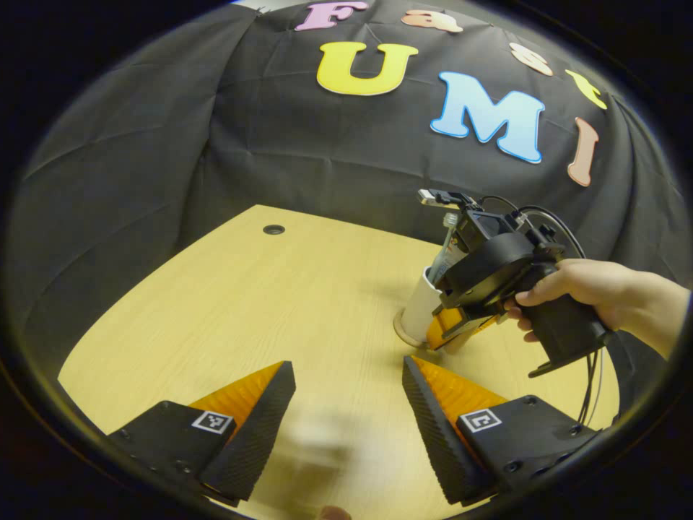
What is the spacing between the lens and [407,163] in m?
0.673

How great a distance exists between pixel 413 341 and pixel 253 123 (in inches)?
37.64

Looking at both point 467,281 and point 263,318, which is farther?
point 263,318

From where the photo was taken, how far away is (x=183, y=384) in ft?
0.659

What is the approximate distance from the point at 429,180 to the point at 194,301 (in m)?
0.741

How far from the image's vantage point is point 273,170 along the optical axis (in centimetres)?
78.5

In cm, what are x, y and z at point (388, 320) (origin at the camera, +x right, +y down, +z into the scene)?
(6.9, 11.4, 36.9)

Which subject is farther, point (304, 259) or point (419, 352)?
point (304, 259)

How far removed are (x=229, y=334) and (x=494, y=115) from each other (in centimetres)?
95.2

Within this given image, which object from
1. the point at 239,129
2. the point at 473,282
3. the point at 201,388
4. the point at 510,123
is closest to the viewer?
the point at 473,282

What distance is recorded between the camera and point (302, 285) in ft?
1.366

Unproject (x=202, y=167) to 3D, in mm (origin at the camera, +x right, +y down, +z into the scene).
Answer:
(-657, -486, 827)

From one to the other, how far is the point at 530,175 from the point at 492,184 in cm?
16.6

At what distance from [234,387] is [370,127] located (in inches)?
31.36

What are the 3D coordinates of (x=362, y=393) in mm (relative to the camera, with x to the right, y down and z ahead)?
(20, 189, 242)

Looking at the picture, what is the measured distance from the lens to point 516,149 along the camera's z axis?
531 mm

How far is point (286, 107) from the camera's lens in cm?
64.4

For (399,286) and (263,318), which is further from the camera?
(399,286)

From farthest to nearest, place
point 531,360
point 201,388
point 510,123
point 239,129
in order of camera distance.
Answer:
point 239,129 > point 510,123 > point 531,360 > point 201,388

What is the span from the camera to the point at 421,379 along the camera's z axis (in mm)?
111

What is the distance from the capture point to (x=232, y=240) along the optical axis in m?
0.526

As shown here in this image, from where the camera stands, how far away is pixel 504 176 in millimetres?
598

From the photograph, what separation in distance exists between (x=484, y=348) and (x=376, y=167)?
66.0cm
